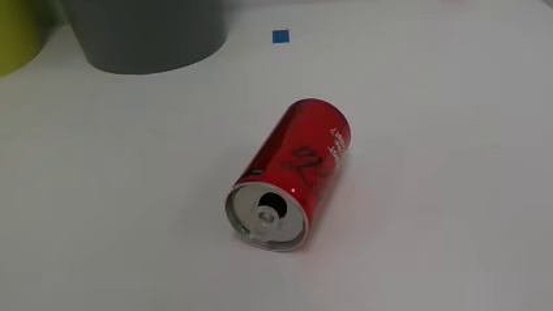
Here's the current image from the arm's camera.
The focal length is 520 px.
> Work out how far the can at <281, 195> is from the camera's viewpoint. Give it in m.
Approximately 0.292 meters
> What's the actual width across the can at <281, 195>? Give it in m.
Approximately 0.049 meters
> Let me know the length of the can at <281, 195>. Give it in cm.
Approximately 11.0 centimeters
